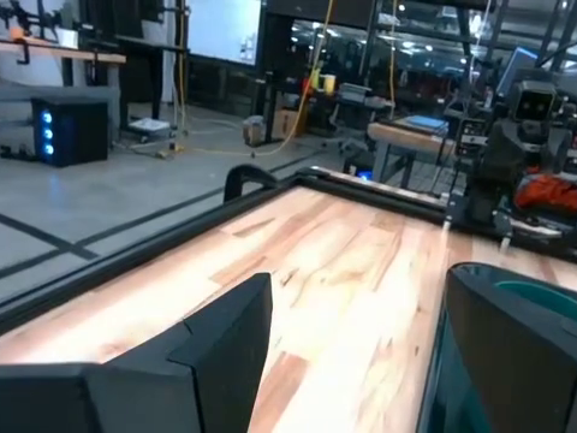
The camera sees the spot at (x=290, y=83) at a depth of 434.4cm.
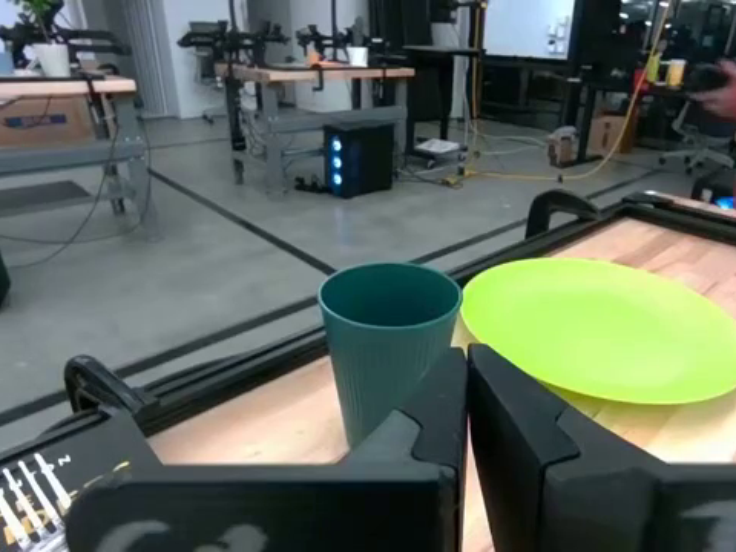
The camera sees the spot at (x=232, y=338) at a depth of 196.6cm.
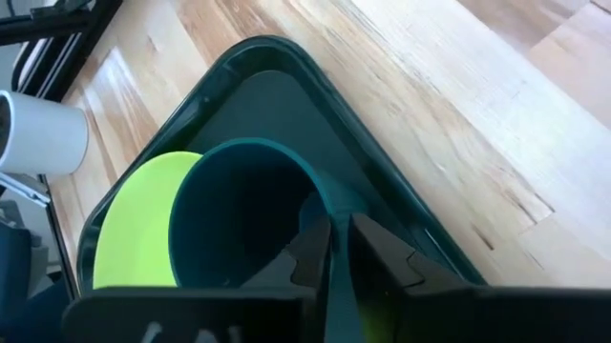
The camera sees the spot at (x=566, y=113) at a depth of 16.4cm.
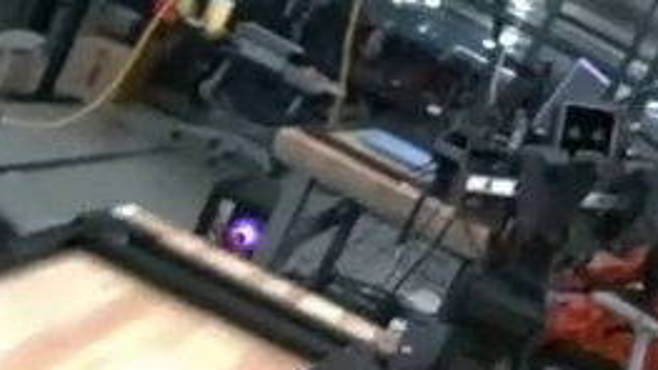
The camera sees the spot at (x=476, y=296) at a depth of 70.4cm.
